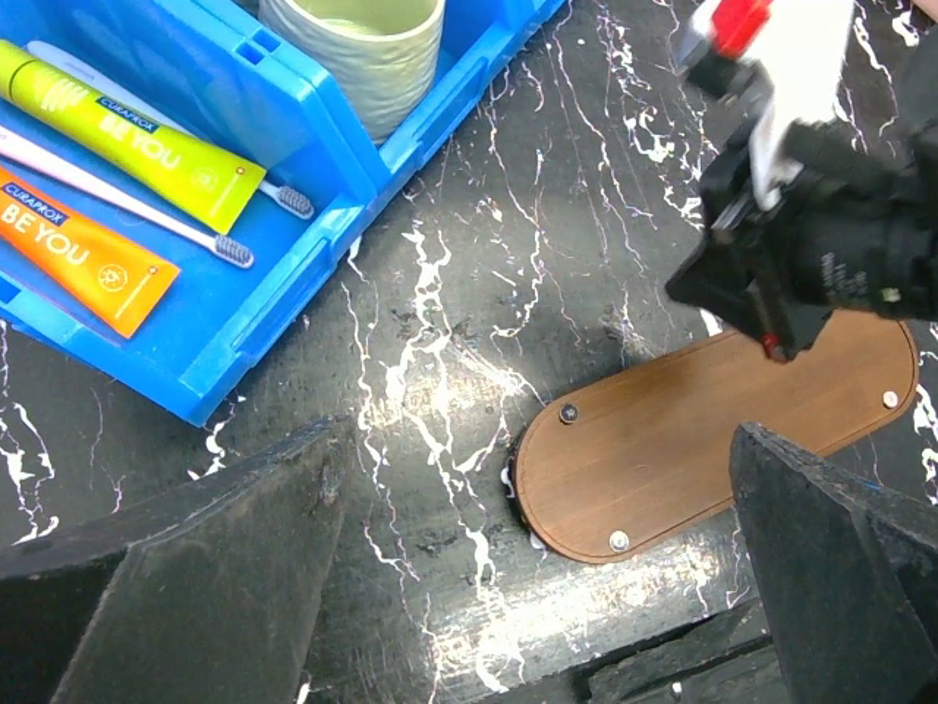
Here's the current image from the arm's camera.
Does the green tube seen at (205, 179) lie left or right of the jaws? left
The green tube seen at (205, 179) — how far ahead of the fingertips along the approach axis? approximately 22.6 centimetres
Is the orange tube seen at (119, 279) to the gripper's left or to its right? left
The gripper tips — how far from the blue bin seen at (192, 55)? approximately 28.5 centimetres
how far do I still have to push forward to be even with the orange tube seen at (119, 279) approximately 16.4 centimetres
